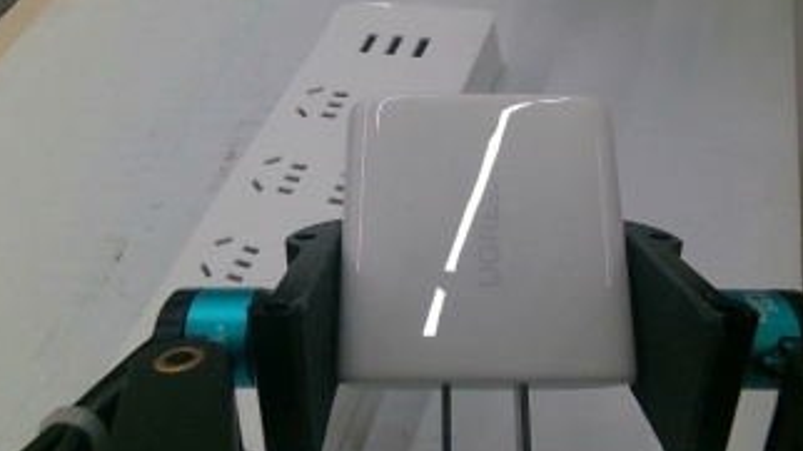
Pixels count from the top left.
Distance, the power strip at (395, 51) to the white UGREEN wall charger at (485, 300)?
19.3cm
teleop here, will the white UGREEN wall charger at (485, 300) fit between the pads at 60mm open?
yes
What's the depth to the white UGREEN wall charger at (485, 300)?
9.2cm
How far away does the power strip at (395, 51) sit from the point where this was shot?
25.3cm
